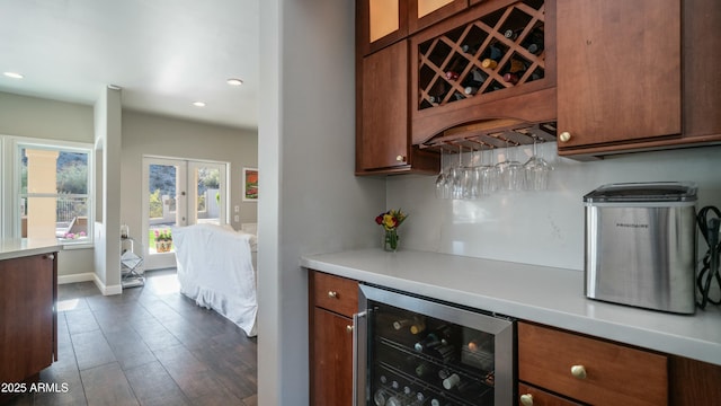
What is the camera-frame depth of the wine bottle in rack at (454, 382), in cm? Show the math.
Opposite edges: (442, 385), (461, 378)
True size across the line of sight ~ 6.9 cm
Size in pixels = sqrt((461 - 442)**2 + (385 - 378)**2) = 20 px
Focal length ~ 340 px
Depth = focal length * true size / size in pixels = 340 * 6.9 / 20 = 117.3 cm
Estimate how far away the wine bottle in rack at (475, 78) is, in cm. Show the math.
Opposite edges: (477, 66), (463, 87)
True size across the line of sight ~ 10.5 cm
Size in pixels = sqrt((477 - 463)**2 + (87 - 66)**2) = 25 px
Depth = focal length * true size / size in pixels = 340 * 10.5 / 25 = 142.8 cm
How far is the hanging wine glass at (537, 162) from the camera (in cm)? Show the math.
Opposite edges: (538, 140), (525, 186)
True size across the line of sight ~ 20.7 cm
Size in pixels = sqrt((538 - 525)**2 + (186 - 140)**2) = 48 px
Depth = focal length * true size / size in pixels = 340 * 20.7 / 48 = 146.6 cm
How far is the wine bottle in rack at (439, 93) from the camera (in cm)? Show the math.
Opposite edges: (437, 78), (437, 105)
True size across the line of sight ~ 12.9 cm
Size in pixels = 105 - 78 = 27 px
Depth = focal length * true size / size in pixels = 340 * 12.9 / 27 = 162.4 cm
